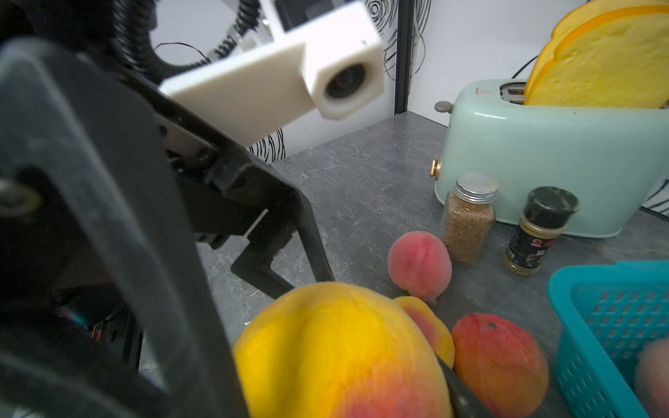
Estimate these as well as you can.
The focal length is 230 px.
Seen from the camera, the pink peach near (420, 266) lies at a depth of 26 centimeters.
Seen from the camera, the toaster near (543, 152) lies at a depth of 27 centimeters.
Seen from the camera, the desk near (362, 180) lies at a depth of 50 centimeters.
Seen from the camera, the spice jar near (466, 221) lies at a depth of 28 centimeters.
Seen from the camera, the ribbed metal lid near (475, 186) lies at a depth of 26 centimeters.
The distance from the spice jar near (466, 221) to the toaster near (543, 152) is 12 centimeters.
